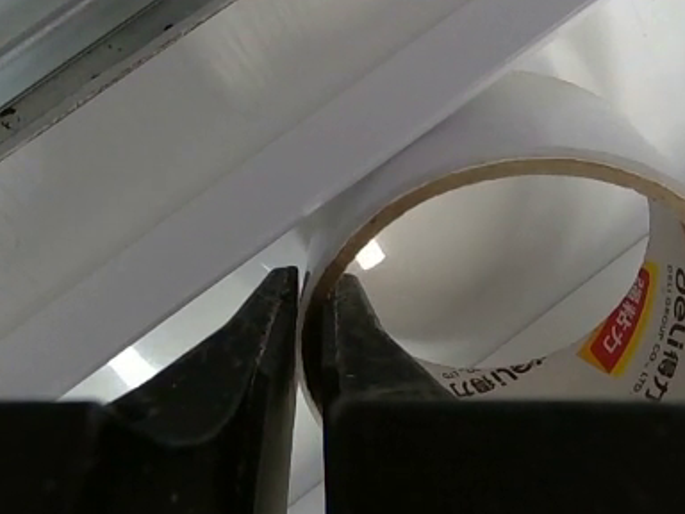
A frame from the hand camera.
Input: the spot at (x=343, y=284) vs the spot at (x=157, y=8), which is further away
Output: The spot at (x=157, y=8).
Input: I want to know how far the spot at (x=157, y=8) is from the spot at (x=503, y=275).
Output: 0.112 meters.
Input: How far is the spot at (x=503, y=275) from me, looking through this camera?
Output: 0.193 meters.
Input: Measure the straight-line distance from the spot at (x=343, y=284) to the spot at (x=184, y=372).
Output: 0.046 meters.
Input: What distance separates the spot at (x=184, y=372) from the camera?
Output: 0.092 meters.
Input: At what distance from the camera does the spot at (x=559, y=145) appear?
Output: 0.115 meters.
